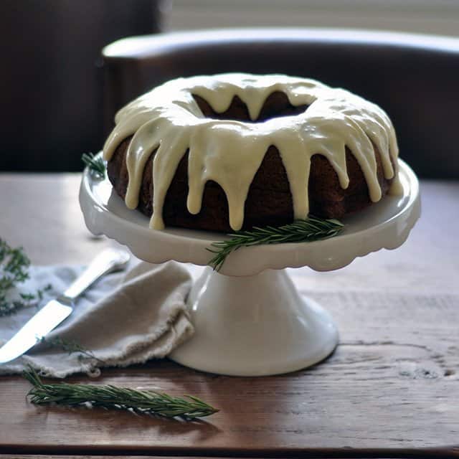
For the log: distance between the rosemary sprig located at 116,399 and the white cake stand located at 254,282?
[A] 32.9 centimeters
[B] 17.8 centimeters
B
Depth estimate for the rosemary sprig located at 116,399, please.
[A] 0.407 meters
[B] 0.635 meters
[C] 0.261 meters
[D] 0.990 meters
D
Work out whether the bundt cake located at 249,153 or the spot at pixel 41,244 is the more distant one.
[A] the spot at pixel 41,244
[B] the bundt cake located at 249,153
A
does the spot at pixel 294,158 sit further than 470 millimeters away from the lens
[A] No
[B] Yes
B
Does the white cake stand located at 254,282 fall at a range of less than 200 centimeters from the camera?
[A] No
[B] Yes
B
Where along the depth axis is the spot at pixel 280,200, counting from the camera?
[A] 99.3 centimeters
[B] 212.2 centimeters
A
